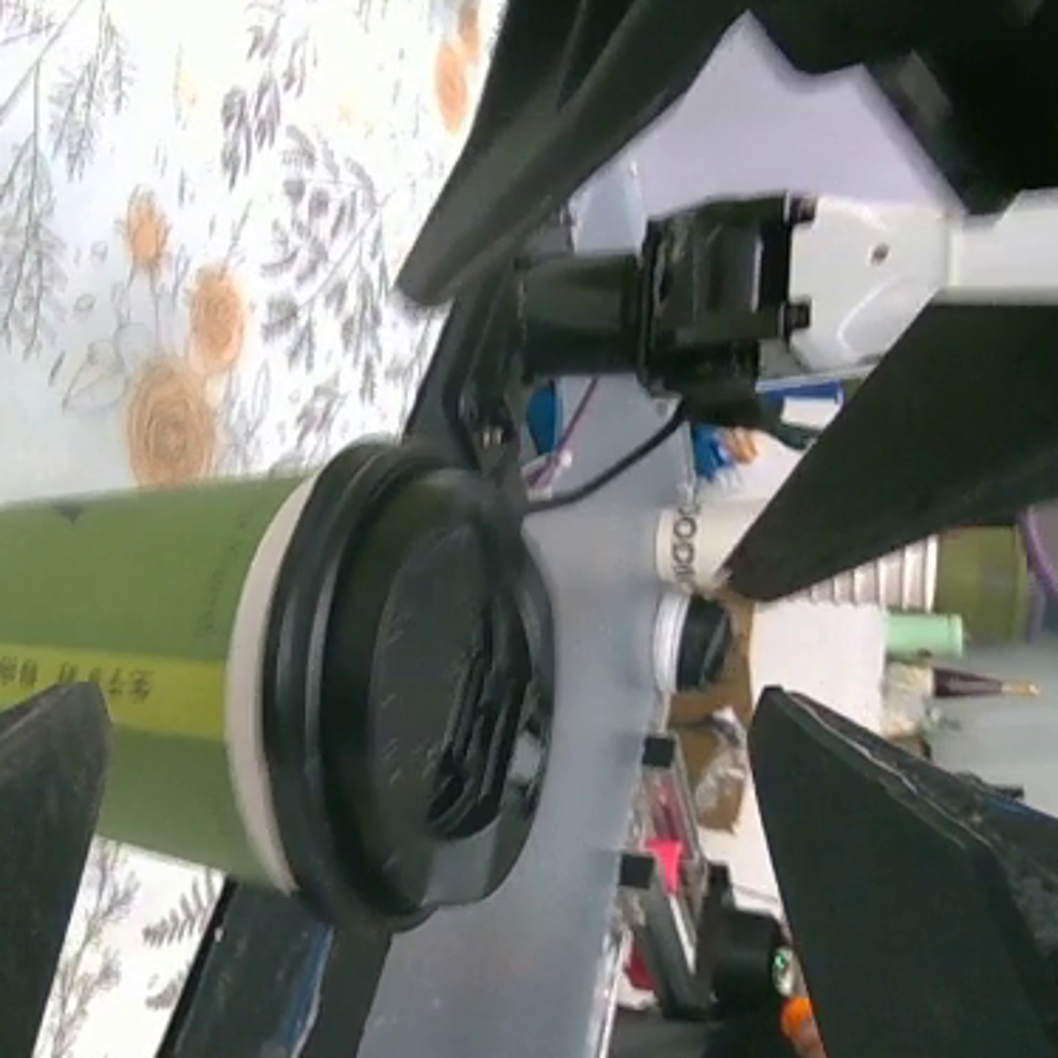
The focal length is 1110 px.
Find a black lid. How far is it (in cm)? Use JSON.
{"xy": [408, 708], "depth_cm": 18.1}
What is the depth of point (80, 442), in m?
0.276
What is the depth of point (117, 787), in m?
0.191
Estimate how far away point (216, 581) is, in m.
0.181
